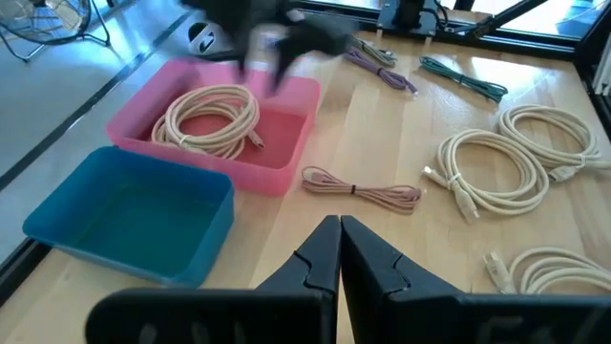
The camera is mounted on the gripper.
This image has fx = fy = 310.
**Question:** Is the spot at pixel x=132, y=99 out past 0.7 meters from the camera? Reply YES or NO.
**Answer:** NO.

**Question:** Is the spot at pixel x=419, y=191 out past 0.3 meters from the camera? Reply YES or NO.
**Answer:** YES.

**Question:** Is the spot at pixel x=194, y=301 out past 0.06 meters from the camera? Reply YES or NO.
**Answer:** NO.

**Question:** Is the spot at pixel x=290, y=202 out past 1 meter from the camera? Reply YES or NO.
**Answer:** NO.

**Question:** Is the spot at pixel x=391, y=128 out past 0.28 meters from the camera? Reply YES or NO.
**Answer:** YES.

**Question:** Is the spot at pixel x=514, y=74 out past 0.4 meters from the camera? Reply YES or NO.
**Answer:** YES.

